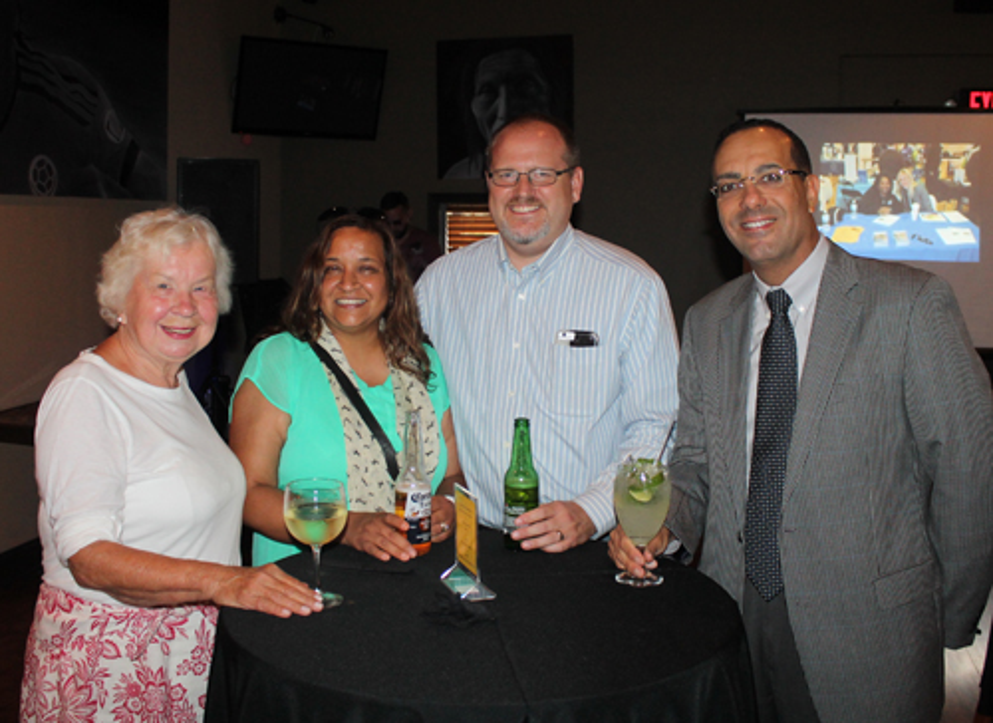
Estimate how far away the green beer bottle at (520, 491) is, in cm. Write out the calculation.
Opposite edges: (521, 417), (519, 549)
Actual size ~ 29.9 cm
Size in pixels = sqrt((521 - 519)**2 + (549 - 417)**2) = 132 px
Focal length ~ 830 px
Depth = focal length * actual size / size in pixels = 830 * 29.9 / 132 = 188.0 cm
